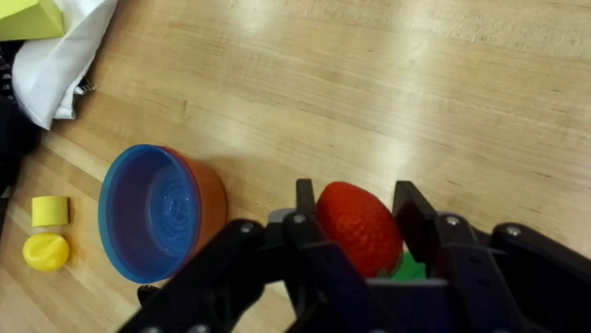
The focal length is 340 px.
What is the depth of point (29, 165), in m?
0.50
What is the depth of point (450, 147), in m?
0.24
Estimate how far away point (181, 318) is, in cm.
7.9
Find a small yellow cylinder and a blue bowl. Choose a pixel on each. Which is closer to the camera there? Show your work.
Small yellow cylinder: pixel (50, 211), depth ≈ 42.1 cm
Blue bowl: pixel (138, 213), depth ≈ 34.2 cm
Comparison: 34.2 < 42.1
Closer to the camera: blue bowl
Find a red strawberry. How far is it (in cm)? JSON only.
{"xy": [357, 225], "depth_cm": 14.5}
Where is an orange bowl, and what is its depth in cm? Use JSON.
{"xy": [214, 206], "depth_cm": 29.9}
